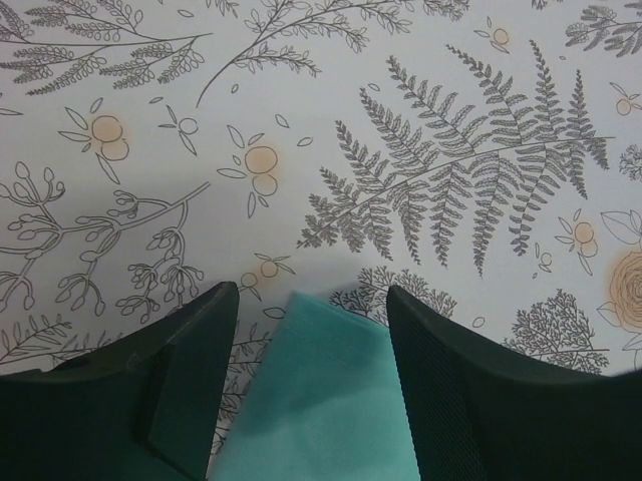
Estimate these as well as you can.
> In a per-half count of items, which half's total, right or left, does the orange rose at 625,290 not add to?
left
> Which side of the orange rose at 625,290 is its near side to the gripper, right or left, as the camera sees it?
left
